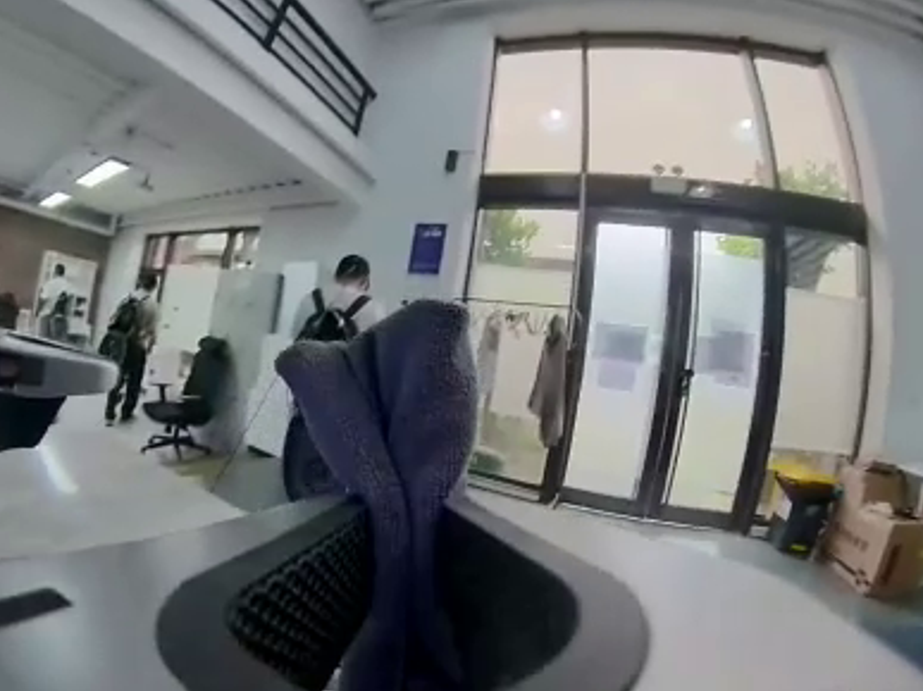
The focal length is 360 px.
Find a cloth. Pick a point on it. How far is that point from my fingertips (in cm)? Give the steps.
Where the fingertips would meet: at (388, 491), depth ≈ 10.7 cm
Cloth: at (544, 401), depth ≈ 218.6 cm
Ahead = object depth - fingertip depth = 218.6 - 10.7 = 207.9 cm
Right of the fingertips ≈ 85.3 cm
Down from the fingertips ≈ 45.5 cm
Straight-line distance = √(ahead² + right² + down²) = √(207.9² + 85.3² + 45.5²) = 229.3 cm
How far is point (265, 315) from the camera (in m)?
3.08
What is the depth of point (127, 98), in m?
2.04
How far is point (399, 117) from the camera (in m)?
3.27
